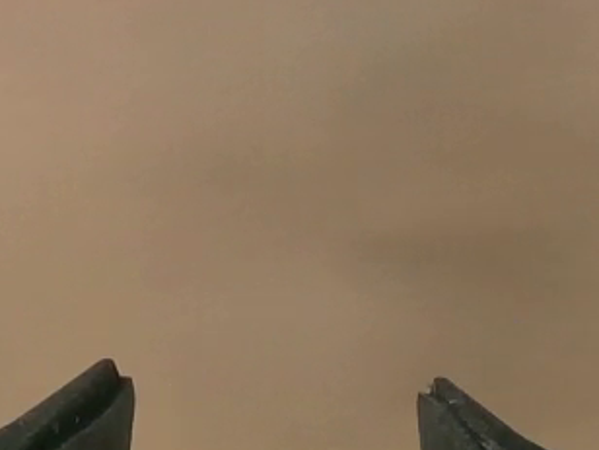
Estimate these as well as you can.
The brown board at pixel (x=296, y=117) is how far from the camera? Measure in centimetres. 25.2 cm.
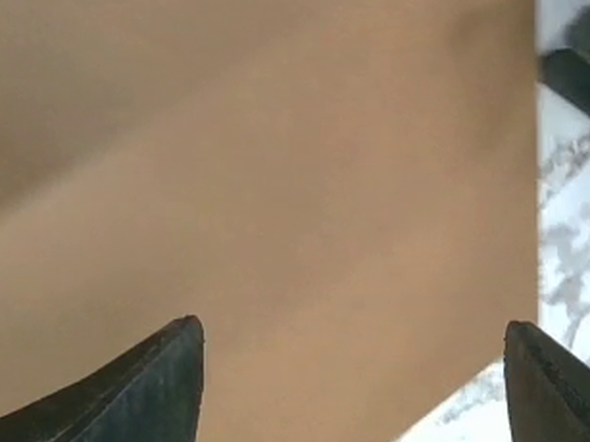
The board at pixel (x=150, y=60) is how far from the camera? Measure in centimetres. 20.2 cm.
